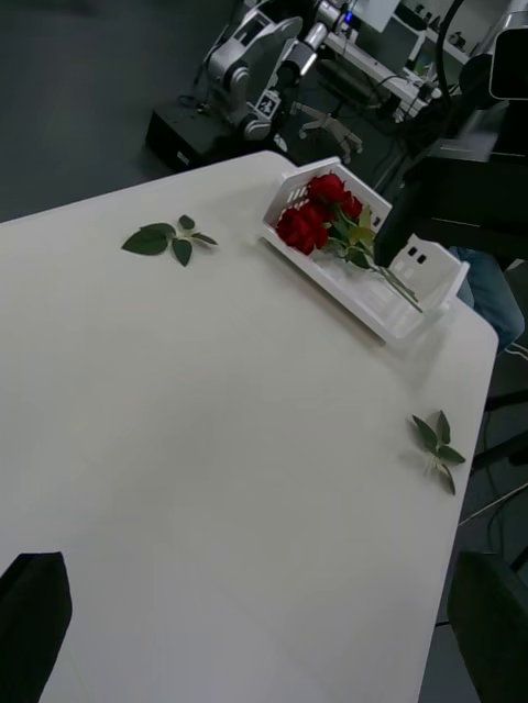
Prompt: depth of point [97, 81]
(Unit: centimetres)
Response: I'd estimate 248.7cm.

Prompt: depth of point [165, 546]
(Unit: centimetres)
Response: I'd estimate 41.3cm.

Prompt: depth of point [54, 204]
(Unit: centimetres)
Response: I'd estimate 172.9cm.

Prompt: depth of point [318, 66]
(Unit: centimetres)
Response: I'd estimate 314.0cm.

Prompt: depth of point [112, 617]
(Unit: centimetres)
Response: I'd estimate 36.0cm.

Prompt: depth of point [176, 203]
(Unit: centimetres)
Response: I'd estimate 76.4cm.

